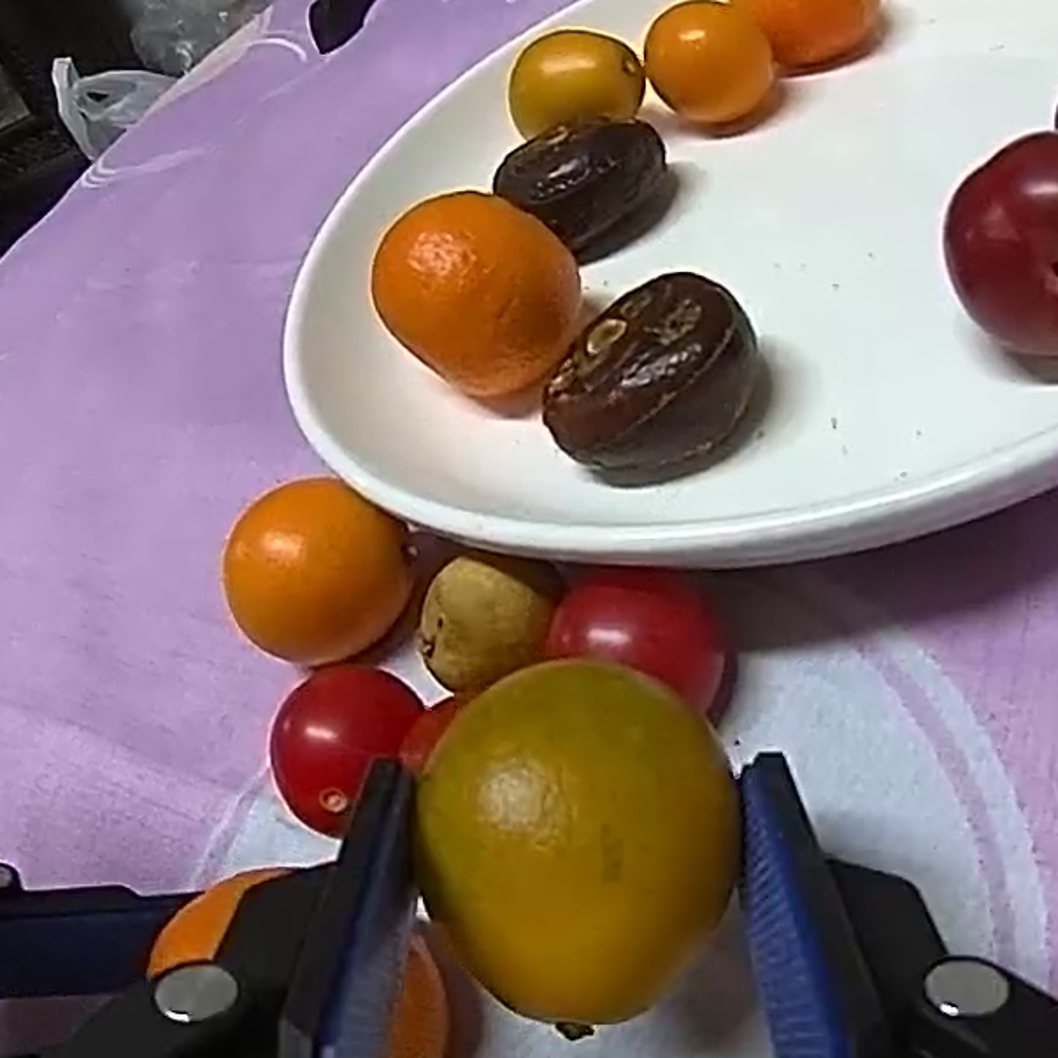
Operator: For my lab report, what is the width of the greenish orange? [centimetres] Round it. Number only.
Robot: 4
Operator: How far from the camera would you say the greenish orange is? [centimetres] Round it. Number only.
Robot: 11
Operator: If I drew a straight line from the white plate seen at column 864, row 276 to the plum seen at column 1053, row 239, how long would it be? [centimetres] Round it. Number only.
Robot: 6
